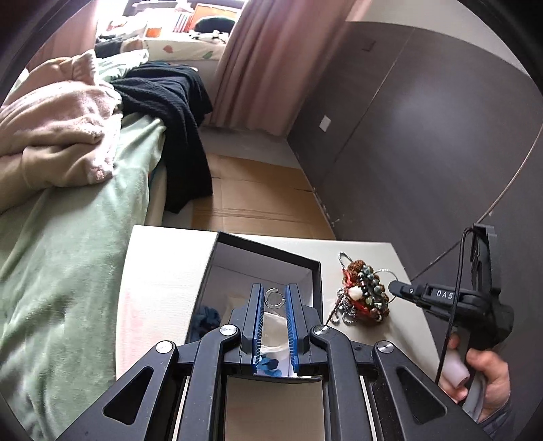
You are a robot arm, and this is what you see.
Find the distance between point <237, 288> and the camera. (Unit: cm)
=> 20.7
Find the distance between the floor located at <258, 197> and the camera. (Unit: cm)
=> 99.9
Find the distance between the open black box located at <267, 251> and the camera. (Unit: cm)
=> 19.0
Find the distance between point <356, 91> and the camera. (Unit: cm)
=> 83.4
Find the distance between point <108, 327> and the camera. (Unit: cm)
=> 13.7
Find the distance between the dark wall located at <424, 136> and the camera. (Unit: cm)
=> 54.1
